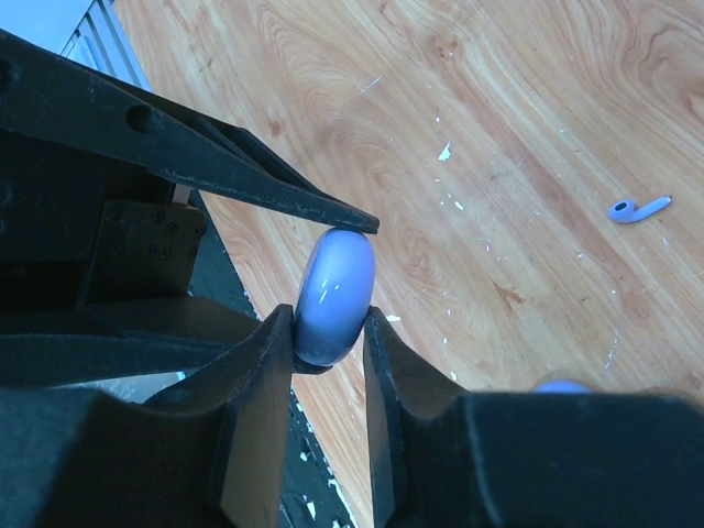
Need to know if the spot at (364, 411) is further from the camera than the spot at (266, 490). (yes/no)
yes
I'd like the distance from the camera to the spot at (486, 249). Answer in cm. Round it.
31 cm
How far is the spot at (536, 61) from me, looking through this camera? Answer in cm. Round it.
30 cm
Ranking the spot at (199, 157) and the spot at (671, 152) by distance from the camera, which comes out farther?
the spot at (671, 152)
